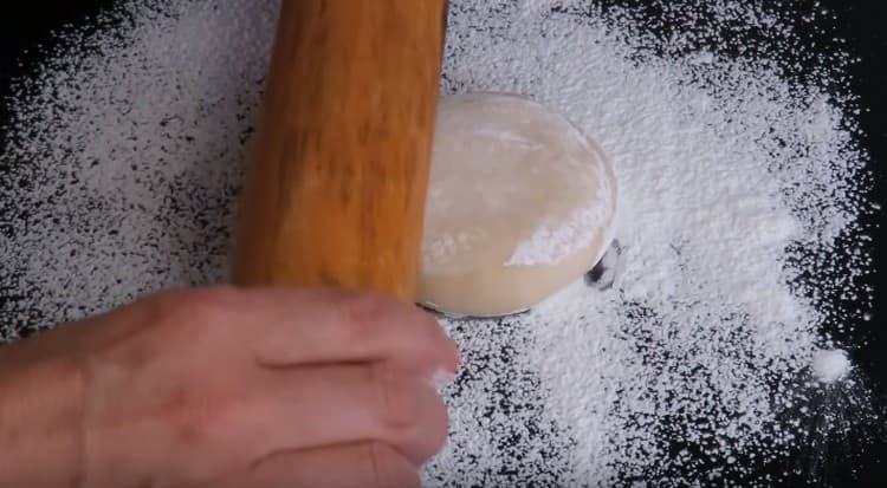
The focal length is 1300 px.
Q1. The pale dough seen at x=510, y=205 — how wide is it in reality?
A1. About 2.3 inches

Q2. How much distance separates the camera from the pale dough seen at x=510, y=205?
A2. About 13.6 inches

